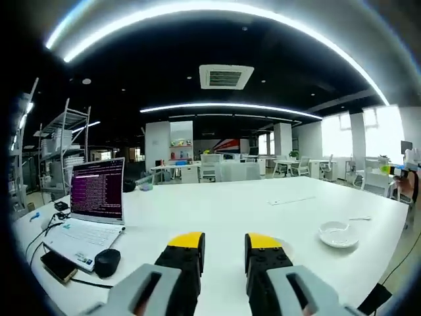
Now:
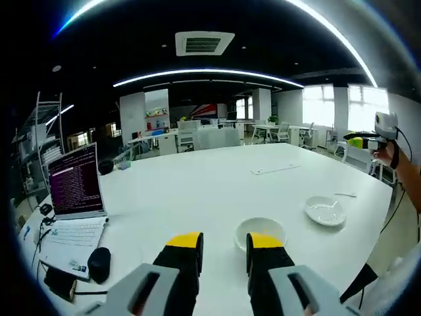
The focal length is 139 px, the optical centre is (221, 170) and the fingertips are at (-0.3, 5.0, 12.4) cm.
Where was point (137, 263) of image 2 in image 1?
[140, 264]
